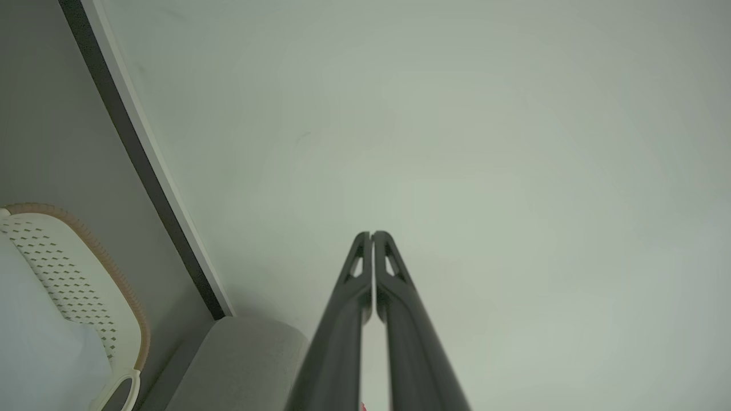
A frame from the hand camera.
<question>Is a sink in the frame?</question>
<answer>no</answer>
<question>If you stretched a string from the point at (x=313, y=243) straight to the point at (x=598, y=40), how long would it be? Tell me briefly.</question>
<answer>Measured in 3D, the distance from the point at (x=313, y=243) to the point at (x=598, y=40) is 0.673 meters.</answer>
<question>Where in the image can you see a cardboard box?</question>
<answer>This photo doesn't show any cardboard box.</answer>
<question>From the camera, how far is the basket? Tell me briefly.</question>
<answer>In camera coordinates, the basket has a depth of 0.364 meters.</answer>
